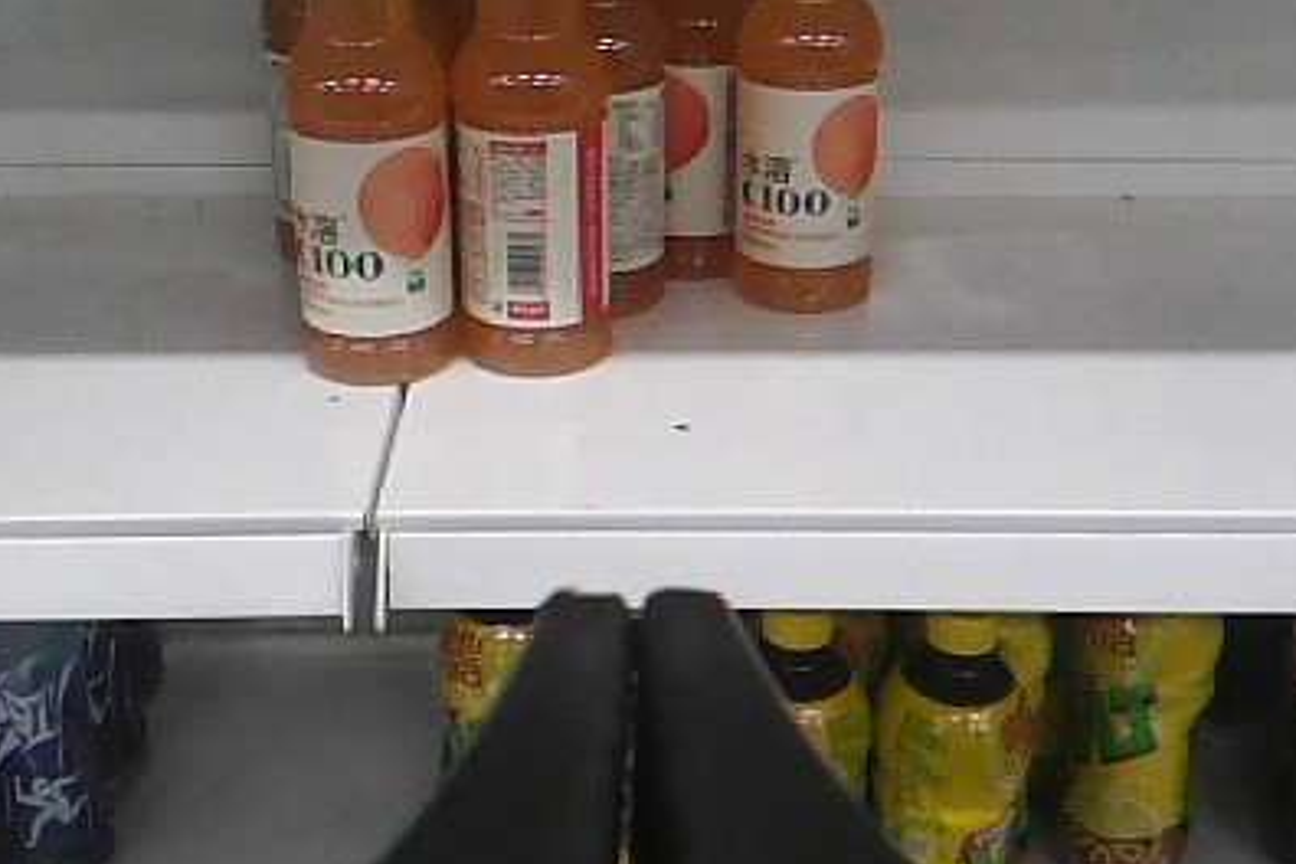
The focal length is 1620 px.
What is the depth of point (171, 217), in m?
0.848
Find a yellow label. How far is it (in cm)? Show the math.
Pixel: (1137, 669)
Endpoints: (1064, 747), (1188, 754)
Size in pixels = √((1188 - 1064)² + (754 - 747)²) = 124 px
Actual size ≈ 5.8 cm
Distance = focal length × actual size / size in pixels = 1620 × 5.8 / 124 = 75.8 cm
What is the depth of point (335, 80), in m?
0.625
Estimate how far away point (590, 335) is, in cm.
68.0
